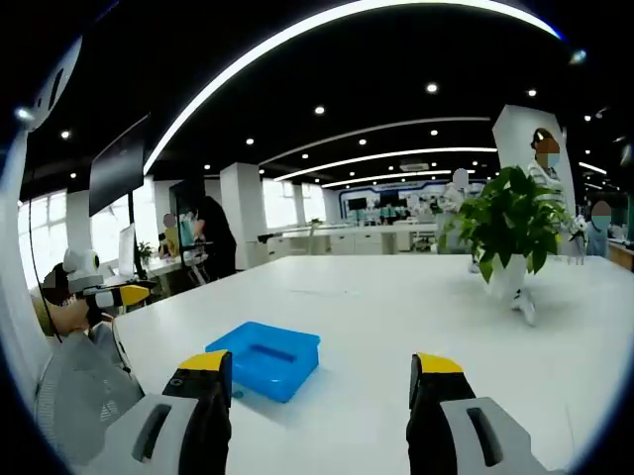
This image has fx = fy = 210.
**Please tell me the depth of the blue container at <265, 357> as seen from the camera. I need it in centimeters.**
The camera is 33.7 cm from the blue container at <265, 357>.

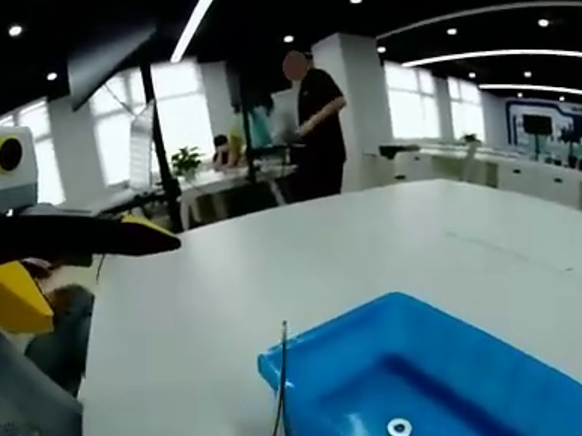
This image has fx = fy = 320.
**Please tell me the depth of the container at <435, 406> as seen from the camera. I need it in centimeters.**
The camera is 16.4 cm from the container at <435, 406>.

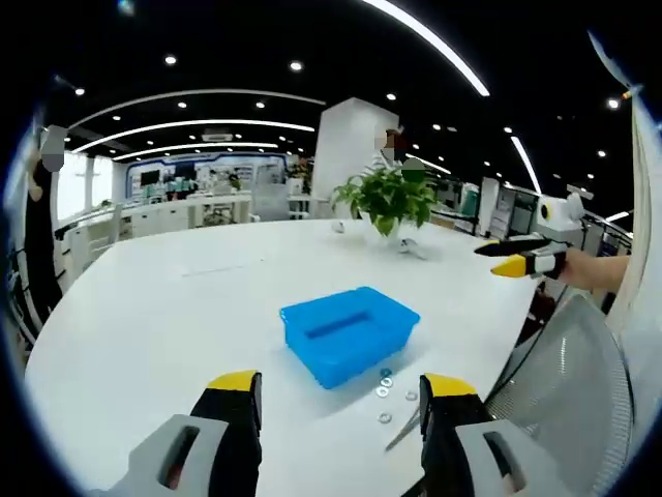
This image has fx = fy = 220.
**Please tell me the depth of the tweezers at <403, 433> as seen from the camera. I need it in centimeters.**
The camera is 17.4 cm from the tweezers at <403, 433>.

